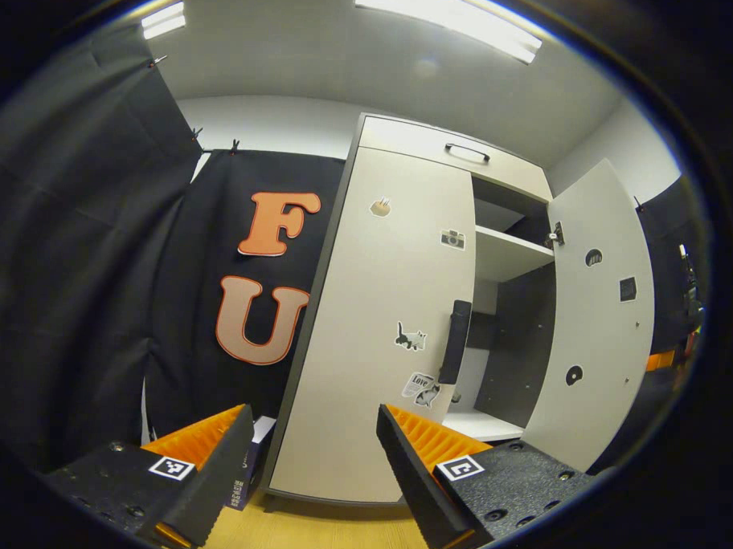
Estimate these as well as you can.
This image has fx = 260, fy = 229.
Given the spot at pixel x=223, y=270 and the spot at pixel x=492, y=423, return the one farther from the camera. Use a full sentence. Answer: Between the spot at pixel x=223, y=270 and the spot at pixel x=492, y=423, the object deeper in the scene is the spot at pixel x=223, y=270.
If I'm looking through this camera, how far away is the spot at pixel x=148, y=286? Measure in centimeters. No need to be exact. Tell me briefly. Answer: The depth of the spot at pixel x=148, y=286 is 61 centimeters.
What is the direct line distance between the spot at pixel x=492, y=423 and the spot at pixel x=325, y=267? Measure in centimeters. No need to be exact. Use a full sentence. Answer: The actual distance between the spot at pixel x=492, y=423 and the spot at pixel x=325, y=267 is close to 57 centimeters.
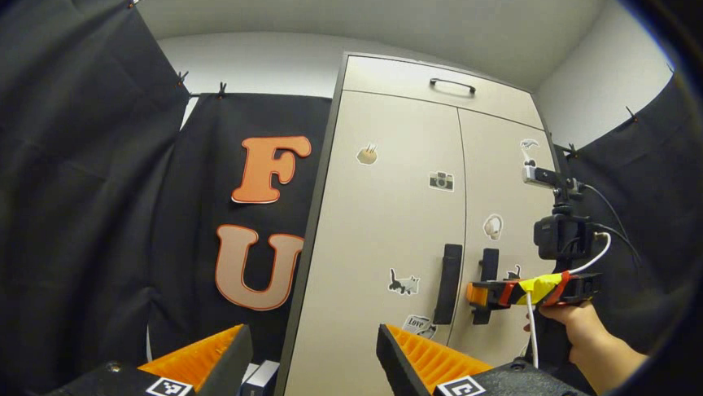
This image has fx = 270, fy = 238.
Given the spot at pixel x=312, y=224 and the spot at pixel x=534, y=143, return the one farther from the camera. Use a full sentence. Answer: Between the spot at pixel x=312, y=224 and the spot at pixel x=534, y=143, the object deeper in the scene is the spot at pixel x=534, y=143.
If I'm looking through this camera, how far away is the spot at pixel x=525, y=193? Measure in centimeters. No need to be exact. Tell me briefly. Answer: The depth of the spot at pixel x=525, y=193 is 44 centimeters.
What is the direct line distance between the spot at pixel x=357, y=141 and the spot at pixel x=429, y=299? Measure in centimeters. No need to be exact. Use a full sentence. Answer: The actual distance between the spot at pixel x=357, y=141 and the spot at pixel x=429, y=299 is close to 33 centimeters.
